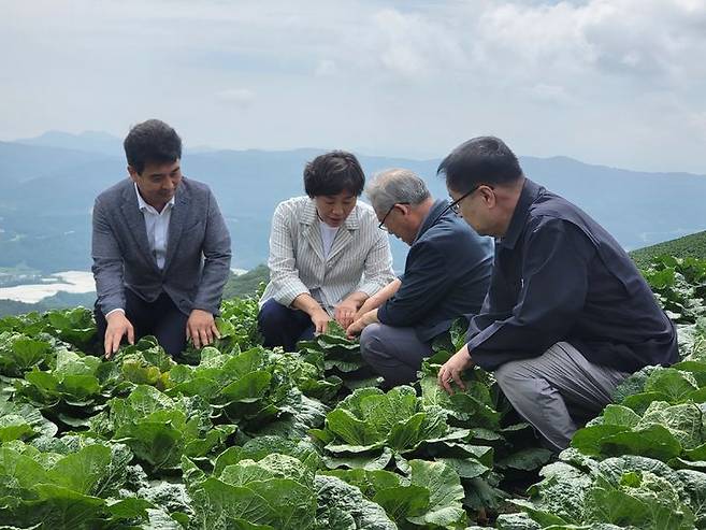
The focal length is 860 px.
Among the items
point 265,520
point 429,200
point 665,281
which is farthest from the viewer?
point 665,281

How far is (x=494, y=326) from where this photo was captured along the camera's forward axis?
3.93 metres

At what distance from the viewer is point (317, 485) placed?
2570mm

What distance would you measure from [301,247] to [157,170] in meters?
1.22

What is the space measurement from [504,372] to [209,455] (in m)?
1.39

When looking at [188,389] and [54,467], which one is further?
[188,389]

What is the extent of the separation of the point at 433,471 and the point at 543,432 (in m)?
0.99

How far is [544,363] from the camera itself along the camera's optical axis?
3.91 m

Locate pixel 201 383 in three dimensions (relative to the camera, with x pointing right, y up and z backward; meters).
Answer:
(-0.75, -0.58, -4.24)

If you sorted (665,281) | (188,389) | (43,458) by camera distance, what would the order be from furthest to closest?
(665,281) > (188,389) > (43,458)

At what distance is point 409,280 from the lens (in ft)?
16.8

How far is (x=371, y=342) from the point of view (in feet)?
17.5

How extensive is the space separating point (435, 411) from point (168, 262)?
9.40ft

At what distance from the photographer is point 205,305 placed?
600 cm

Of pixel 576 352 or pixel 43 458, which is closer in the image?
pixel 43 458

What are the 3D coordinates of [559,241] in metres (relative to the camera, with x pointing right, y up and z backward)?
(0.88, 0.10, -3.68)

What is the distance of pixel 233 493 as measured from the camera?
7.42 ft

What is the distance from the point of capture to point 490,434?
406cm

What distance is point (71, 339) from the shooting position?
655 centimetres

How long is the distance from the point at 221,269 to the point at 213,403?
2.07m

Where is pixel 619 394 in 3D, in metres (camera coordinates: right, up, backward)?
(1.19, -0.58, -3.83)

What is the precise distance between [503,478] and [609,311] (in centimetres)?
96

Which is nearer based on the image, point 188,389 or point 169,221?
point 188,389
